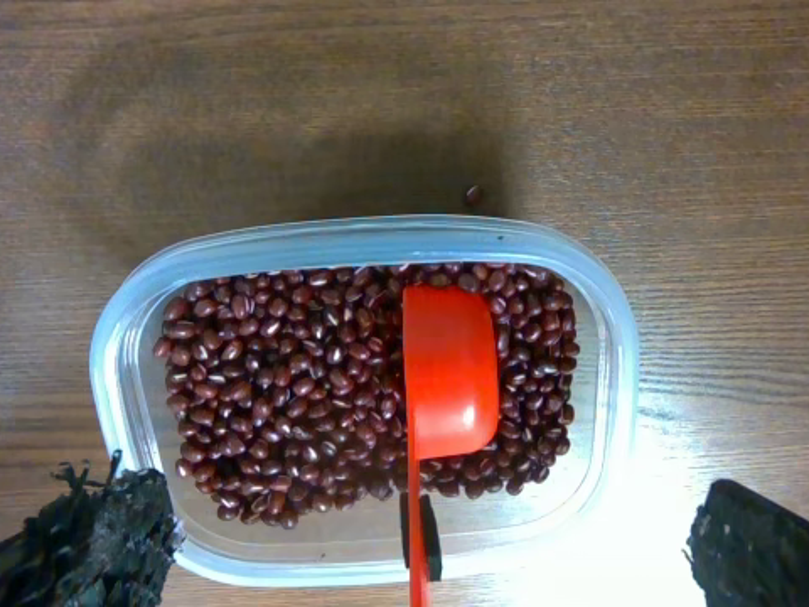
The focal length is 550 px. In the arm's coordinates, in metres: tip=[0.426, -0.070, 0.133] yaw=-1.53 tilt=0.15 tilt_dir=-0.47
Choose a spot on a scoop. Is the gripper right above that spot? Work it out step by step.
Scoop: pixel (449, 334)
Where the gripper would land: (423, 340)
Error right in the image ≈ 0.008 m
Error up in the image ≈ 0.002 m
Image right, in the arm's axes = (cos(yaw), sin(yaw)) = (cos(-1.53), sin(-1.53)) = (0.041, -0.999)
Image up, in the arm's axes = (-sin(yaw), cos(yaw)) = (0.999, 0.041)
Move = error right × image right + error up × image up = 0.008 × (0.041, -0.999) + 0.002 × (0.999, 0.041) = (0.002, -0.008) m
Target = tip + move = (0.426, -0.070) + (0.002, -0.008) = (0.428, -0.078) m
Length of the move = √(0.002² + (-0.008)²) = 0.008 m
Lined up (within 0.02 m)? 0.008 < 0.02, so yes
